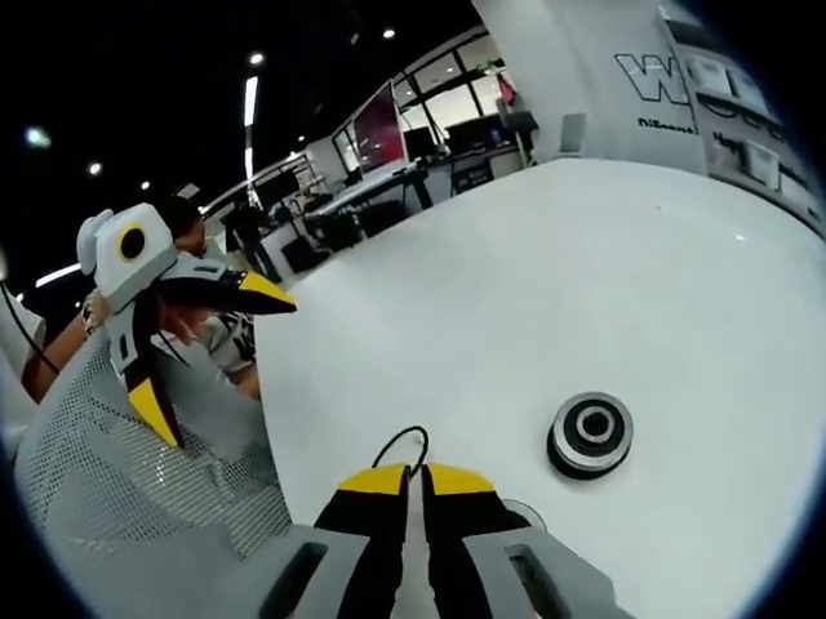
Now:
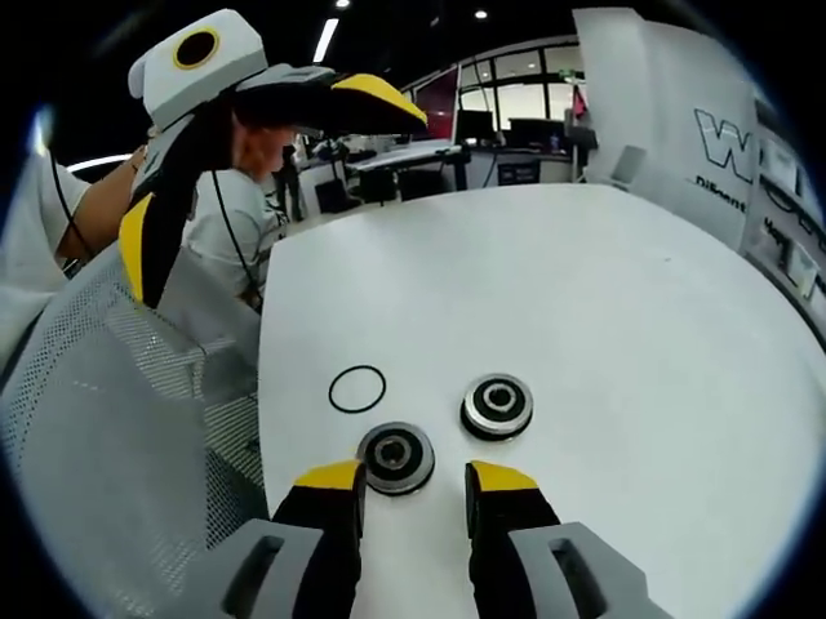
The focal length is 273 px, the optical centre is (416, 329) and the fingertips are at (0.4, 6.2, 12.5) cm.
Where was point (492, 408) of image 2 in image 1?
[590, 440]
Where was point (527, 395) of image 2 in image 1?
[622, 411]
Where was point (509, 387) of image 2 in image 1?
[602, 408]
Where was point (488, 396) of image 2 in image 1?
[582, 426]
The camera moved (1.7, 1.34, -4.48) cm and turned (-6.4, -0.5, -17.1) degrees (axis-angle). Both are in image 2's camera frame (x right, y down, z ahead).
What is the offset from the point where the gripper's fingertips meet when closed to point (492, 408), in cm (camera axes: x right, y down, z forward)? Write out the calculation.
Match in image 1: (590, 440)
Lens distortion: too large to triangulate
Depth by eye: about 14.5 cm
Right of the camera: about 4.3 cm
Down from the camera: about 4.4 cm
From the fingertips = (right, down, depth) - fingertips = (4.3, 4.4, 14.5) - (0.4, 6.2, 12.5) = (3.9, -1.8, 2.0) cm
Between the fingers? no
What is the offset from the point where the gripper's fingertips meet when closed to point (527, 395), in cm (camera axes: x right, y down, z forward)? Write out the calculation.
Match in image 1: (622, 411)
Lens distortion: too large to triangulate
Depth by eye: about 15.0 cm
Right of the camera: about 6.6 cm
Down from the camera: about 3.9 cm
From the fingertips = (right, down, depth) - fingertips = (6.6, 3.9, 15.0) - (0.4, 6.2, 12.5) = (6.2, -2.3, 2.5) cm
Between the fingers? no
